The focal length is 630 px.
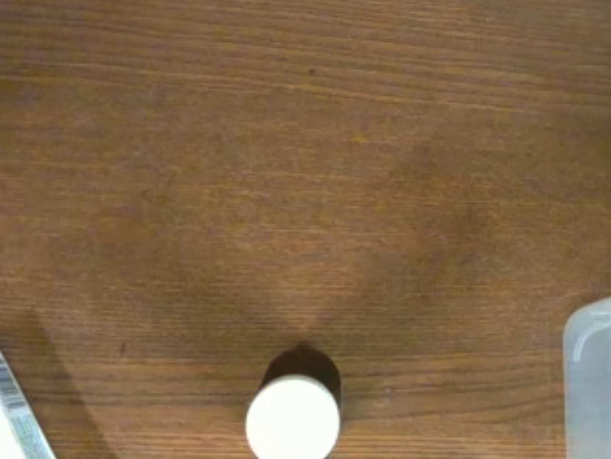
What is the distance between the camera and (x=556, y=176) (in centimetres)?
33.3

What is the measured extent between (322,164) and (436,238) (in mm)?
72

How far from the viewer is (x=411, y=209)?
13.01 inches

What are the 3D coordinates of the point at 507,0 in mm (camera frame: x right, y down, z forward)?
(118, -132, 359)

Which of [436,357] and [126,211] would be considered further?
[126,211]

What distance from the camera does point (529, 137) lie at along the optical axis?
33.8cm

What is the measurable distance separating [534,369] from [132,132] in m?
0.243

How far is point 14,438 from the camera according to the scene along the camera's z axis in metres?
0.283

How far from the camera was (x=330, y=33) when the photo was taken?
14.02 inches

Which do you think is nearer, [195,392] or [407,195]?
[195,392]

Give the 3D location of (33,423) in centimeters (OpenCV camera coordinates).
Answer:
(-12.5, 9.1, 30.4)

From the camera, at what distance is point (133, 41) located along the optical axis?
0.357 meters

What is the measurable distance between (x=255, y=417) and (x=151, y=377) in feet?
0.420

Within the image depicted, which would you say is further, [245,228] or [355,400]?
[245,228]

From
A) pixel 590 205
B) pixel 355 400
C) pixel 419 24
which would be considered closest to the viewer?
pixel 355 400

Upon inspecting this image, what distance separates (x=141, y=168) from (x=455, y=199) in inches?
6.47

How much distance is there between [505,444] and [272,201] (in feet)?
0.567

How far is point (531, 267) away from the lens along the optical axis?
1.053ft

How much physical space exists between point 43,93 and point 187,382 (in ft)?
0.553

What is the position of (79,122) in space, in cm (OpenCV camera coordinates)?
(-11.4, -5.4, 34.7)

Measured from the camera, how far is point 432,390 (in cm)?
30.7

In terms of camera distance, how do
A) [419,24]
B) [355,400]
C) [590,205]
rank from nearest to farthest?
[355,400]
[590,205]
[419,24]

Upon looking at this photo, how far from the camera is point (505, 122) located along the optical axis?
341 millimetres
